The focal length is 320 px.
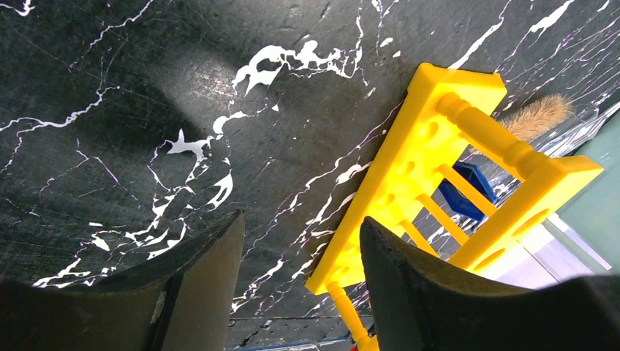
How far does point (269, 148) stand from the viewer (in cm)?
17.4

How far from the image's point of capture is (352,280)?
324 mm

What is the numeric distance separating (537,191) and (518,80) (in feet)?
0.455

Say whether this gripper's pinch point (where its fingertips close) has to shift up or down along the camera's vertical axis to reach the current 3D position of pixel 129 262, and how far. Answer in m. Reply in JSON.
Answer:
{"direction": "down", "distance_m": 0.032}

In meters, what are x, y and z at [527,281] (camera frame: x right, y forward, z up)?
(0.528, 0.739, -0.244)

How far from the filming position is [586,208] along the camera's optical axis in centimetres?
38.0

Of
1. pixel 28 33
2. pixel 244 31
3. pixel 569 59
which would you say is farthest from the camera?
pixel 569 59

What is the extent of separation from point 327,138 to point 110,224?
127 mm

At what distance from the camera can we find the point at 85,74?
112mm

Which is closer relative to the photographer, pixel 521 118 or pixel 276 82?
pixel 276 82

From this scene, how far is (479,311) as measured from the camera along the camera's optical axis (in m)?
0.048

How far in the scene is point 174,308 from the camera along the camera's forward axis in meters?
0.071

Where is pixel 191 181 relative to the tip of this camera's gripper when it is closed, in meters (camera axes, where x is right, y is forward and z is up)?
(-0.057, 0.018, 0.016)

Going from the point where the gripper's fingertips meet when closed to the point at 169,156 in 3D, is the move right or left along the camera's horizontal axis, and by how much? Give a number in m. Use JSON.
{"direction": "left", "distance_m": 0.062}

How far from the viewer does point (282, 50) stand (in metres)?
0.138

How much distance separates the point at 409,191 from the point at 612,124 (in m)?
0.308

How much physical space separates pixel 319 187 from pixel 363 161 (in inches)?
1.39

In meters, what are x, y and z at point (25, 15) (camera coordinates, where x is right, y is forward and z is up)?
(-0.085, 0.095, 0.049)

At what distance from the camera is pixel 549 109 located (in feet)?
0.818

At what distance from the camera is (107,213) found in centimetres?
15.8

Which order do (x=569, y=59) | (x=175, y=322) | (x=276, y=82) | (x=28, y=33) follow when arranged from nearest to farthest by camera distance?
(x=175, y=322) → (x=28, y=33) → (x=276, y=82) → (x=569, y=59)

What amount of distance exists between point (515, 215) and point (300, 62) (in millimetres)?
121

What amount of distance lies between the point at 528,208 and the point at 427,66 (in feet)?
0.302

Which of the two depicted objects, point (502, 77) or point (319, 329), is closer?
point (502, 77)

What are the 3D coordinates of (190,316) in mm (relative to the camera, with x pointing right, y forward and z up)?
(-29, 81, -36)

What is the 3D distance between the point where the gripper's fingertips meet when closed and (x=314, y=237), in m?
0.119
